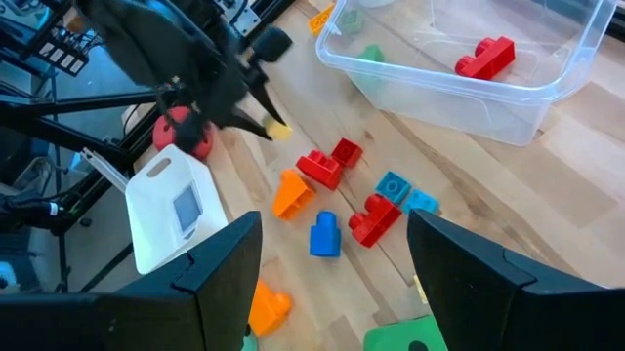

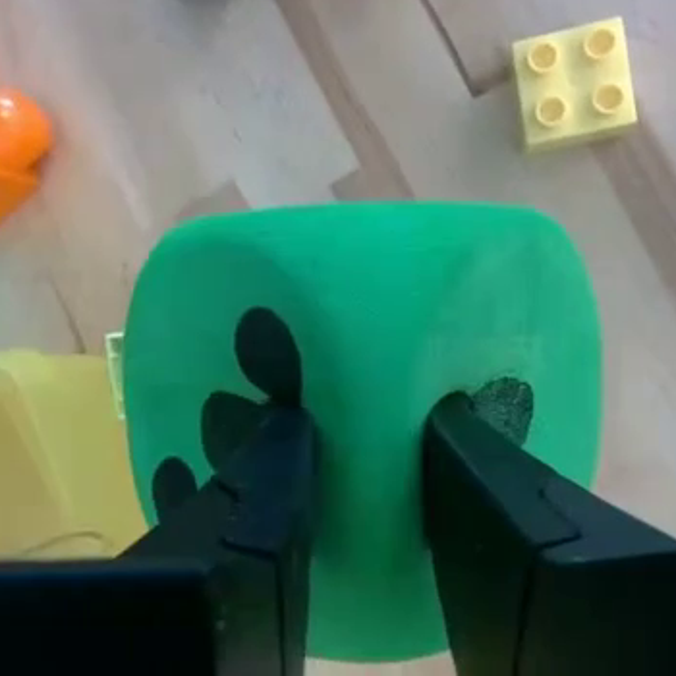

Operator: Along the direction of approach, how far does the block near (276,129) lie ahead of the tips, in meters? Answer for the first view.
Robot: 0.339m
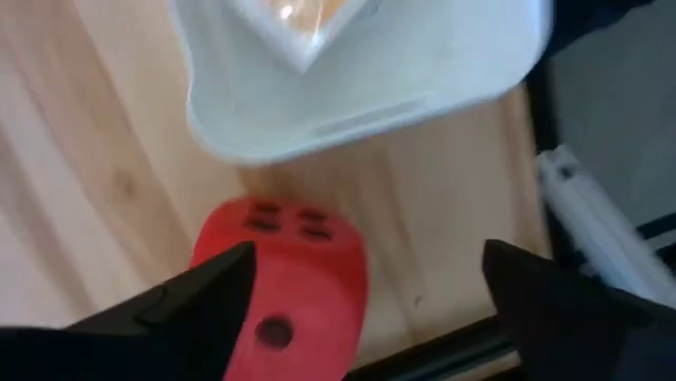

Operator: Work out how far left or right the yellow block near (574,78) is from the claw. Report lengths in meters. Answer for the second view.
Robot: right 0.066m
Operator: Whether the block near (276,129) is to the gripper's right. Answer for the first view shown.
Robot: nope
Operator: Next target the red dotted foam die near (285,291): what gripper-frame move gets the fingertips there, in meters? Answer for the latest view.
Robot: left 0.033m, then down 0.031m, then forward 0.023m
